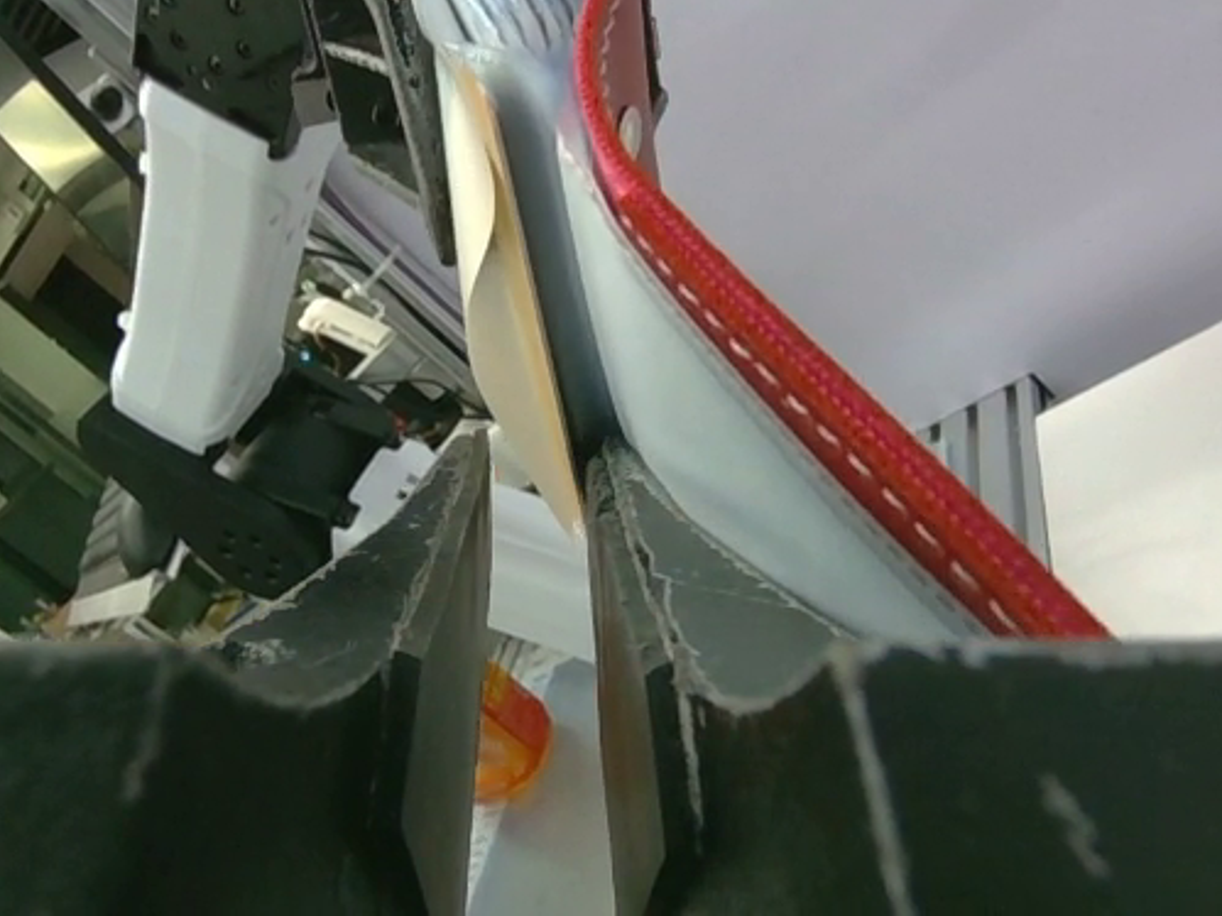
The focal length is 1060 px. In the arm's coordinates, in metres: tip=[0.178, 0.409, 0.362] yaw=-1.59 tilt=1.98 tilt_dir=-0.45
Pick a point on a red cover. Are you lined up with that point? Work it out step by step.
Red cover: at (902, 486)
Where the gripper would land, going straight down: below the image
Error right in the image: about 0.037 m
Error up in the image: about -0.050 m, ignoring height (the point only appears above the landing spot because of the viewpoint)
Image right, in the arm's axes = (cos(yaw), sin(yaw)) = (cos(-1.59), sin(-1.59)) = (-0.019, -1.000)
Image up, in the arm's axes = (-sin(yaw), cos(yaw)) = (1.000, -0.019)
Move = error right * image right + error up * image up = 0.037 * (-0.019, -1.000) + (-0.050) * (1.000, -0.019) = (-0.051, -0.036) m
Goal = tip + move = (0.178, 0.409) + (-0.051, -0.036) = (0.127, 0.373) m
Distance to move = sqrt((-0.051)^2 + (-0.036)^2) = 0.062 m
Lined up (within 0.02 m)? 0.062 >= 0.02, so no
